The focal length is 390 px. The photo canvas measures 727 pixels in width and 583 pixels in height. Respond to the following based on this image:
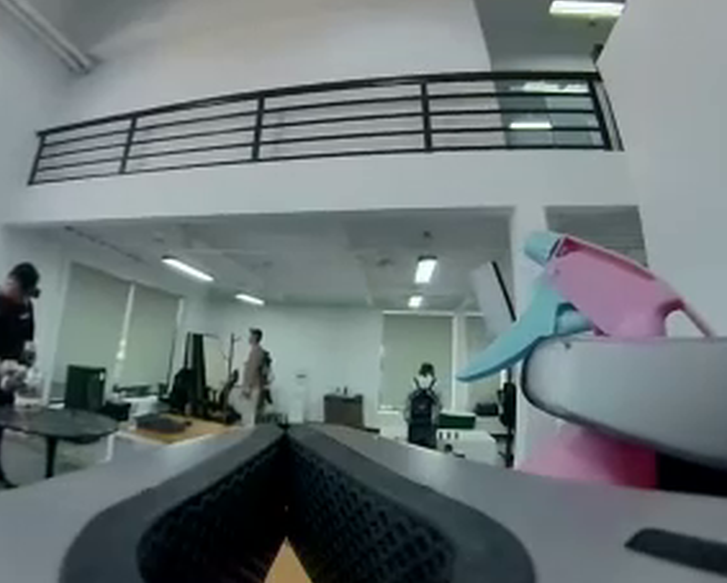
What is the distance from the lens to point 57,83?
120.89 inches

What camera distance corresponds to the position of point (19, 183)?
111.16 inches

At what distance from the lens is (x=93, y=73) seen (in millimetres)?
3136

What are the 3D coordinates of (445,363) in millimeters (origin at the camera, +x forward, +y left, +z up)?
(6102, -1273, -1113)

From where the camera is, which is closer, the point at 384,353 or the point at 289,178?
the point at 289,178

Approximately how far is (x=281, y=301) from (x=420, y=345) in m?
2.307

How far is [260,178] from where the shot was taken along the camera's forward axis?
8.286 ft

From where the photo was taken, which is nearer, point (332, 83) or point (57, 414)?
point (57, 414)

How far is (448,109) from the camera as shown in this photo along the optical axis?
8.810 ft

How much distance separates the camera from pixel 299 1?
2.847 metres

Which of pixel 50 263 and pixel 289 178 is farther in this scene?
pixel 50 263

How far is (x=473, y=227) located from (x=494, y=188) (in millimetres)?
842

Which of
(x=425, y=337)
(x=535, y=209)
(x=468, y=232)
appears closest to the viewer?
(x=535, y=209)

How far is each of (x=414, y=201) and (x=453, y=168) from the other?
0.339 m

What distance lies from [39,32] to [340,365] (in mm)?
5932

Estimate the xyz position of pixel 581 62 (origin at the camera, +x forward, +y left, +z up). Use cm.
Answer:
(361.3, -246.3, 234.4)

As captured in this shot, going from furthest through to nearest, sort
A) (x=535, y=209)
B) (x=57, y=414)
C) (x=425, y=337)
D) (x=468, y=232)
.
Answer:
1. (x=425, y=337)
2. (x=468, y=232)
3. (x=535, y=209)
4. (x=57, y=414)

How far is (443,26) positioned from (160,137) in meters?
2.605

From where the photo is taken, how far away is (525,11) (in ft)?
11.229

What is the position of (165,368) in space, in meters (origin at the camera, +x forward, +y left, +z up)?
(5.794, 3.171, -1.346)

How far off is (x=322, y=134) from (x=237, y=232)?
128.5cm

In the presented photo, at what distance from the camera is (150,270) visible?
206.85 inches

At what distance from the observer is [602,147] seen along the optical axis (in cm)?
246.7
